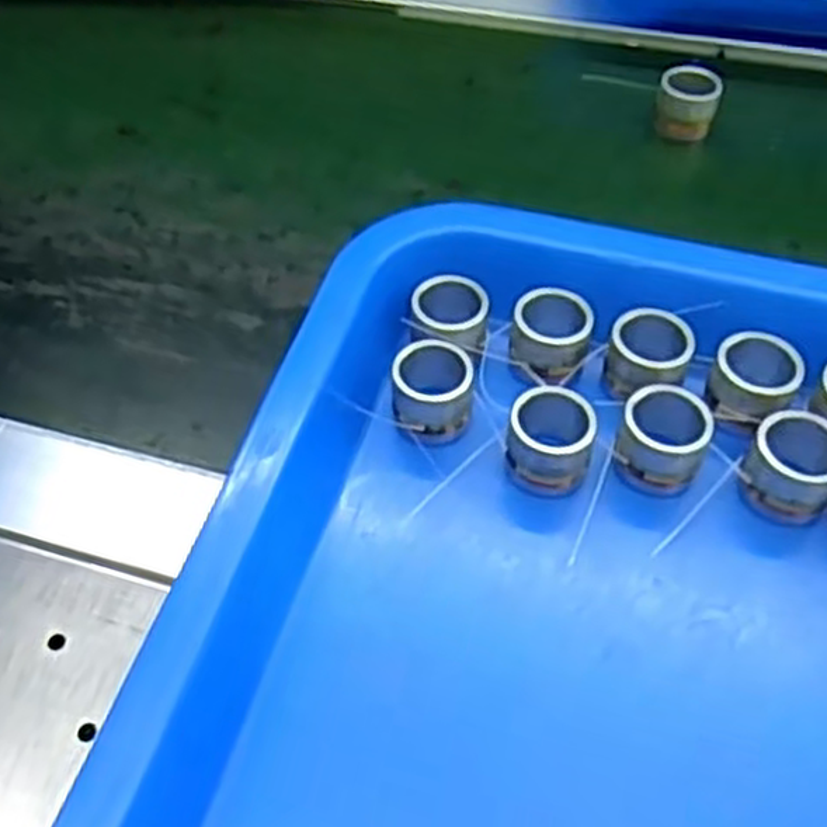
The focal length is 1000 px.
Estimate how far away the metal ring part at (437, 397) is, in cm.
31.6
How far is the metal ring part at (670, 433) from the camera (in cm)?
29.9
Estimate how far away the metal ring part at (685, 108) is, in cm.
43.9
